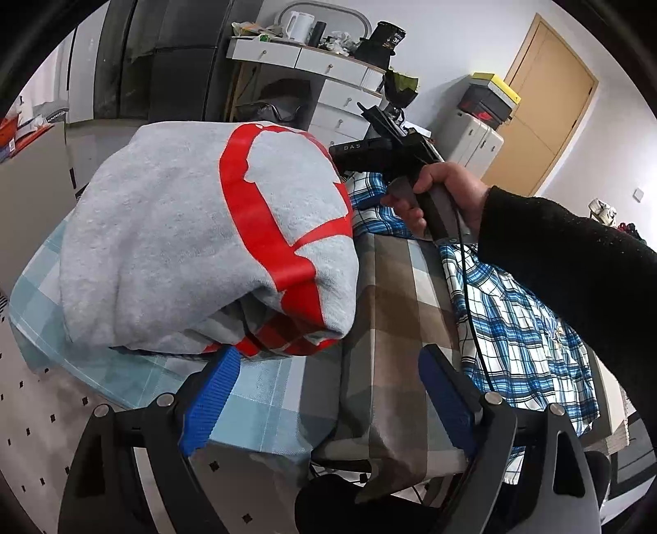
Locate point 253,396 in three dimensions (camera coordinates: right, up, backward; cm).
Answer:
(-7.5, -11.6, -22.6)

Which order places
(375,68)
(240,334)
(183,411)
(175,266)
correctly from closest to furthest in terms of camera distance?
1. (183,411)
2. (175,266)
3. (240,334)
4. (375,68)

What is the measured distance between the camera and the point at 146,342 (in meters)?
0.126

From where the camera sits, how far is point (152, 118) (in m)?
1.087

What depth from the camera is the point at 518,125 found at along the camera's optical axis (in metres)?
1.317

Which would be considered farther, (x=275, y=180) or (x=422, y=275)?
(x=422, y=275)

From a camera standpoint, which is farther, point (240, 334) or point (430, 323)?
point (430, 323)

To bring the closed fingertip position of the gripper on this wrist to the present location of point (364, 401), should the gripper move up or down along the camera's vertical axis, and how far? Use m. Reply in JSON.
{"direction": "down", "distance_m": 0.070}

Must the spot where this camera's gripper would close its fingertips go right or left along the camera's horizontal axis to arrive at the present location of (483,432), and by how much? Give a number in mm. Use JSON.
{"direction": "right", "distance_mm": 46}

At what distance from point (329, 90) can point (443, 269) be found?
123.8 centimetres

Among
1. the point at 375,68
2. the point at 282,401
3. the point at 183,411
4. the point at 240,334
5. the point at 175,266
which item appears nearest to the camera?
the point at 183,411

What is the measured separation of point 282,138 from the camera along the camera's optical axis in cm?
17.4

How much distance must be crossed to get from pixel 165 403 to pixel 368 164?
9.44 inches

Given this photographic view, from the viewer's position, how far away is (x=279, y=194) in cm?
12.2

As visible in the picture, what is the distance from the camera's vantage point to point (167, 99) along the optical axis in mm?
1005

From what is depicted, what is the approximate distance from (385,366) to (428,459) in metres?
0.096

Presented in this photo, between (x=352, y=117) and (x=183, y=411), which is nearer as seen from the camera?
(x=183, y=411)

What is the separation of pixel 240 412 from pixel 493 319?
0.348 metres

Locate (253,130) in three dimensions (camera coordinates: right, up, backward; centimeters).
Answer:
(-5.6, 11.1, -15.9)

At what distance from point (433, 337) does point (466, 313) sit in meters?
0.058

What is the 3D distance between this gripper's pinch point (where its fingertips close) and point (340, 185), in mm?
114

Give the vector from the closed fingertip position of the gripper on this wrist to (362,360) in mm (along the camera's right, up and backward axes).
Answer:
(33, -41, -101)

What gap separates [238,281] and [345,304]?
5.1cm

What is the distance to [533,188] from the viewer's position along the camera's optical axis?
166.5 cm

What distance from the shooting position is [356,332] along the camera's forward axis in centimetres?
26.5

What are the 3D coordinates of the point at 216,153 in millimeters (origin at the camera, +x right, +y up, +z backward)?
(-69, 78, -131)

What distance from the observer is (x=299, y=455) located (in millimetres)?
208
